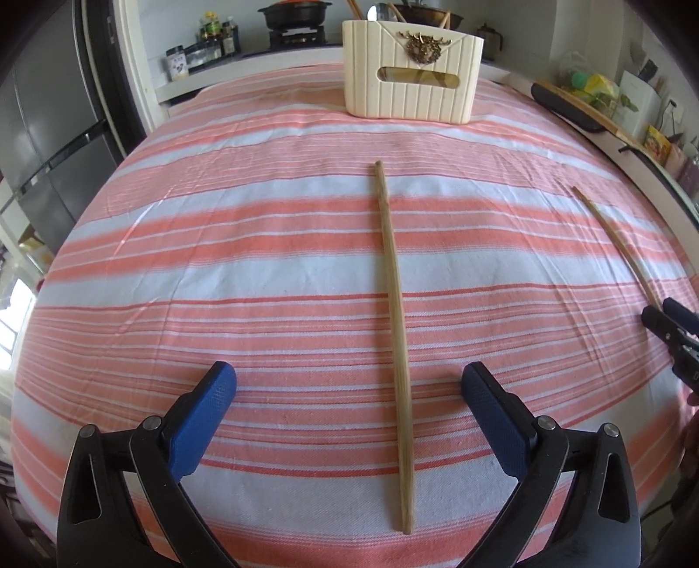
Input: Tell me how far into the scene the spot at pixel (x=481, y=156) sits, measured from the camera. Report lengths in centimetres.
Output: 22.3 cm.
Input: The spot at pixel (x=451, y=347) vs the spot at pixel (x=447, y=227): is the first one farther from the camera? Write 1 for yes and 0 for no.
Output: 0
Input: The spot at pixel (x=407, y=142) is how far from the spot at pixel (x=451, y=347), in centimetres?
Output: 20.2 cm.
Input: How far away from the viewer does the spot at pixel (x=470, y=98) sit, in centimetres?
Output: 24.2 cm.
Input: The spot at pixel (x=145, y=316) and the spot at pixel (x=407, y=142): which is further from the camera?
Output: The spot at pixel (x=407, y=142).
